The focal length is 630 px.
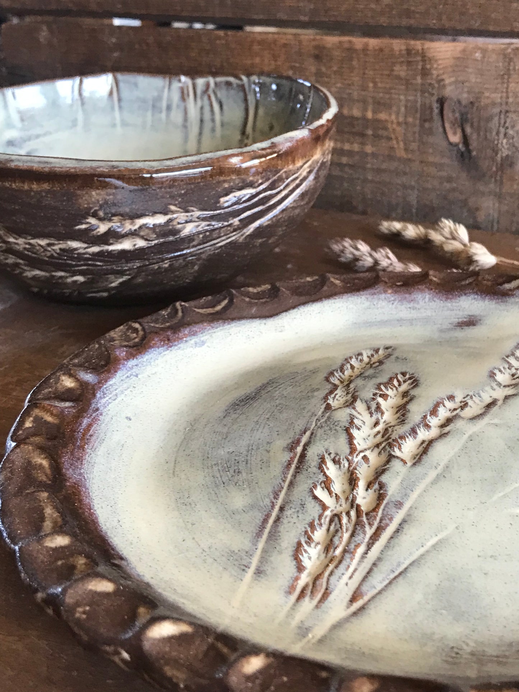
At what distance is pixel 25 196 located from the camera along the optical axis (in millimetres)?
440

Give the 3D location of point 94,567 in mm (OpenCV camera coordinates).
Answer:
(-70, 94, 267)

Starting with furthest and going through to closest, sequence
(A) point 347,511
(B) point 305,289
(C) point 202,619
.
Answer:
(B) point 305,289 → (A) point 347,511 → (C) point 202,619

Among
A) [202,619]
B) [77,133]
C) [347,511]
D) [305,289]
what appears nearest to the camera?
[202,619]

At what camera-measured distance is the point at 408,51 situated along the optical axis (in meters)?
0.74

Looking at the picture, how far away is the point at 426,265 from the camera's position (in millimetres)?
662

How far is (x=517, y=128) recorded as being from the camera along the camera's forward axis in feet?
2.36

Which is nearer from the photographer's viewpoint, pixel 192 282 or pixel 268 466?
pixel 268 466

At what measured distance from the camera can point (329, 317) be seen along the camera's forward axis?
0.48m

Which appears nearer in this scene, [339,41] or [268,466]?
[268,466]

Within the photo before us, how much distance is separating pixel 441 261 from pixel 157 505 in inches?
18.0

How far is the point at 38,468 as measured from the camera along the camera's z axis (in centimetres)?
32

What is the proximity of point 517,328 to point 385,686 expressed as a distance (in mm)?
308

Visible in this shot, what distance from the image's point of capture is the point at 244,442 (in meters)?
0.36

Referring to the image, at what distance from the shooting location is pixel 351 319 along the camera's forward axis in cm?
48

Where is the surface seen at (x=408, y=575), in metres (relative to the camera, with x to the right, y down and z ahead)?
(0.07, 0.10, 0.28)

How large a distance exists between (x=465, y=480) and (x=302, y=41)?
26.0 inches

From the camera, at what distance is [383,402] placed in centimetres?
39

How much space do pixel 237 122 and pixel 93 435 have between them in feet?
1.66

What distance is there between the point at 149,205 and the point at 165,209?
12 millimetres

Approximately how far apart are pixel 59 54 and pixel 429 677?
1.00 m

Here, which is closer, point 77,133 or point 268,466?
point 268,466

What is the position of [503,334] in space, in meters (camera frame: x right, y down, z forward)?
(0.18, -0.01, 0.45)
